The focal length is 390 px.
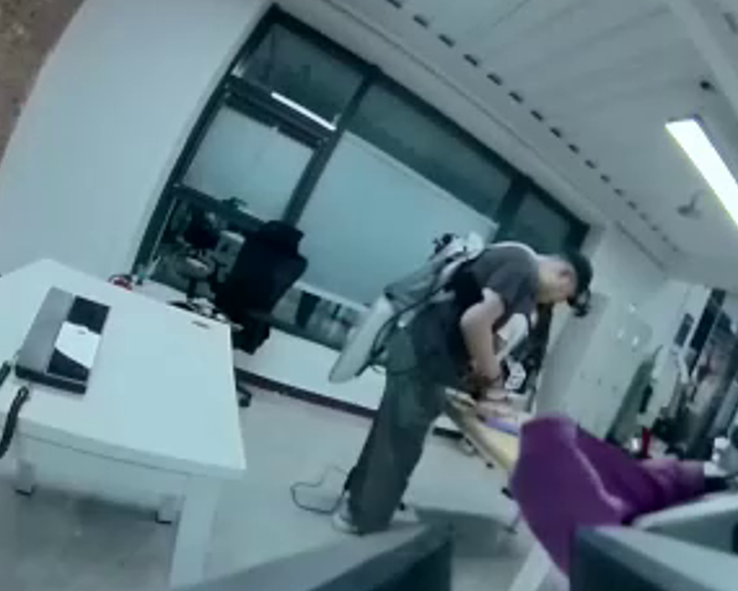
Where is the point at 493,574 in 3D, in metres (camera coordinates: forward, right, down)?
(1.492, 0.505, 1.310)

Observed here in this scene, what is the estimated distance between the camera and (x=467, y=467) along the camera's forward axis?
2721mm

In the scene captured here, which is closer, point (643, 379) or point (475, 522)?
point (475, 522)

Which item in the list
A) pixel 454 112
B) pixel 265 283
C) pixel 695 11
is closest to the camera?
pixel 695 11

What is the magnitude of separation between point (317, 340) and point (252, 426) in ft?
3.370

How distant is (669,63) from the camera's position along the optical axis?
5.083 ft

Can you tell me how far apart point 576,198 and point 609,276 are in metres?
0.883

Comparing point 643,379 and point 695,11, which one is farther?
point 643,379

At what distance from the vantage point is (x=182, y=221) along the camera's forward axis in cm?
291.6

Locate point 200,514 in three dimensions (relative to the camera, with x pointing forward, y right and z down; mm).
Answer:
(555, -273, 319)

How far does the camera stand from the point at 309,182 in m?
2.973

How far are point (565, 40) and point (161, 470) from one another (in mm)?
2672

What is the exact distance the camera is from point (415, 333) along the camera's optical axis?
4.751 feet

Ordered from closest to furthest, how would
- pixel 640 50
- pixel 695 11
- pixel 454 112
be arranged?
1. pixel 695 11
2. pixel 640 50
3. pixel 454 112

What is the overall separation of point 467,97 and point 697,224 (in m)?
2.315

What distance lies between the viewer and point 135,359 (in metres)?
0.780

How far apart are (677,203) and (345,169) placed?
2804 mm

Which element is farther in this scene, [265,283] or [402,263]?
[402,263]

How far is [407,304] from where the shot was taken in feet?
4.939

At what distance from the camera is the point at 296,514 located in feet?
5.401

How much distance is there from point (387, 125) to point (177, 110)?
1533 mm

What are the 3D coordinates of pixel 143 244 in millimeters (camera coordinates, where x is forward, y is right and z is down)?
(2766, -1586, -365)

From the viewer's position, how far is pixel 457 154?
328.7cm
